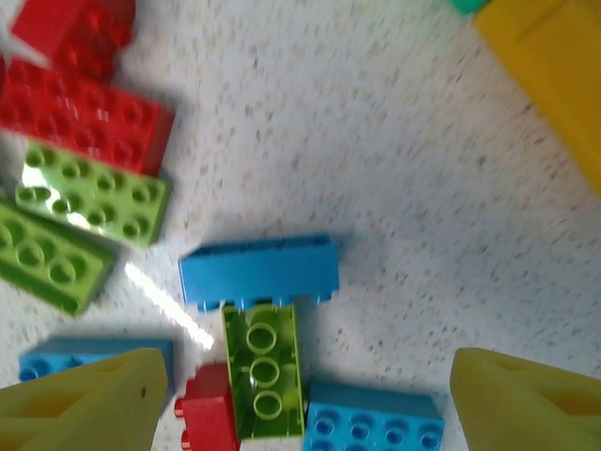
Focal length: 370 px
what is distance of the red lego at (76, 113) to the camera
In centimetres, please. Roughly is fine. The red lego at (76, 113) sits about 15 centimetres away.
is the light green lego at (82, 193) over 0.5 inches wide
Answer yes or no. yes
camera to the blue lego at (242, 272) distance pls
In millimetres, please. The blue lego at (242, 272) sits about 147 millimetres away.
